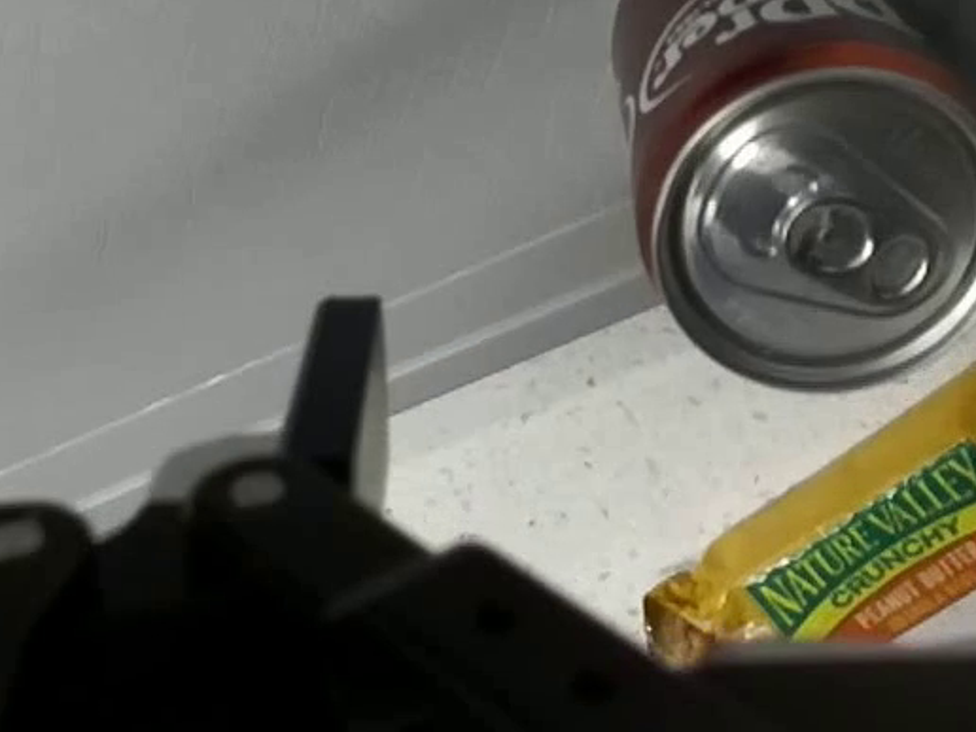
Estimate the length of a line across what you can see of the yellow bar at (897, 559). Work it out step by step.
Physical size ≈ 4.3 cm
Edge pixels: (835, 460), (933, 615)
Apparent size = √((933 − 835)² + (615 − 460)²) = 183 px
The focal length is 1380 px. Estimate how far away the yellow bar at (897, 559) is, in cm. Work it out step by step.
Depth = focal length × physical size / apparent size = 1380 × 4.3 / 183 = 32.4 cm
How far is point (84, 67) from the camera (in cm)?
31.2
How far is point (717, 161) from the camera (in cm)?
20.5
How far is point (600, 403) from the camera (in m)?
0.345
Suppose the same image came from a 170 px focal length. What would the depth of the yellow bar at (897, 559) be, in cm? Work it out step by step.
Depth = focal length × physical size / apparent size = 170 × 4.3 / 183 = 4.0 cm
